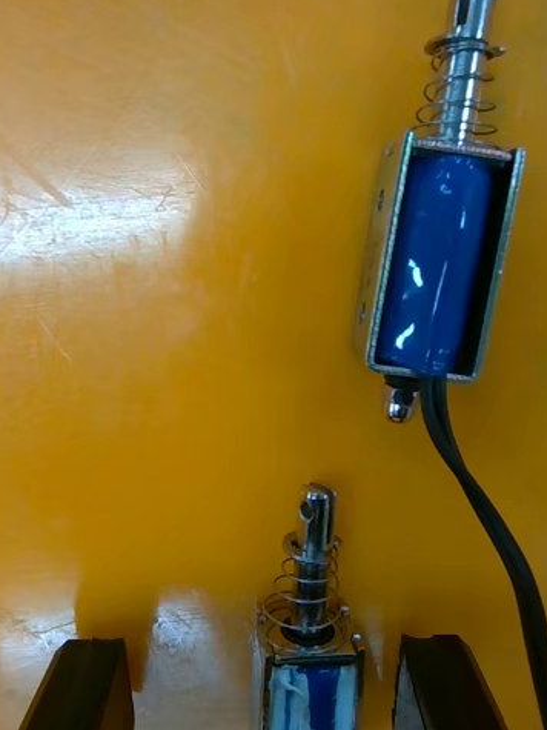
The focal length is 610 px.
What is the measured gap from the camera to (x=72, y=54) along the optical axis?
8.2cm

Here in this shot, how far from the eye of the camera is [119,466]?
96 mm

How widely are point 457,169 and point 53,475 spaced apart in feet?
0.24

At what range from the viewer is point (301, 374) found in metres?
0.09

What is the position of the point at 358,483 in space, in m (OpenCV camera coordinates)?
(0.014, 0.019, 0.097)

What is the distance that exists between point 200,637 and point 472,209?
0.265ft

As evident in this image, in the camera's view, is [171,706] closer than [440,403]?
No

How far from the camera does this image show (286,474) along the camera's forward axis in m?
0.10

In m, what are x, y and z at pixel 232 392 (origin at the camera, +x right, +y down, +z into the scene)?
(-0.006, 0.004, 0.093)

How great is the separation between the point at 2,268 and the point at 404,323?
0.192 ft

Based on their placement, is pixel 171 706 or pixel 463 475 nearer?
pixel 463 475

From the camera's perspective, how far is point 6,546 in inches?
3.89

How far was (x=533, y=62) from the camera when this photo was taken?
8.3 cm

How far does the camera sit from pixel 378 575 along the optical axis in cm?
10.1

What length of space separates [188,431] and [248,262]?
28 mm

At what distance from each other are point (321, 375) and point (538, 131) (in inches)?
1.83

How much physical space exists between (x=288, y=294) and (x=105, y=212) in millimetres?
29

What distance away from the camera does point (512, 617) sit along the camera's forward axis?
0.337ft

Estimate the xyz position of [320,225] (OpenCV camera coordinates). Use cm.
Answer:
(0.7, -2.0, 8.8)

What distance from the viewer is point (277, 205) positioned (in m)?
0.09

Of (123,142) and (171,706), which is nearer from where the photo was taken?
(123,142)
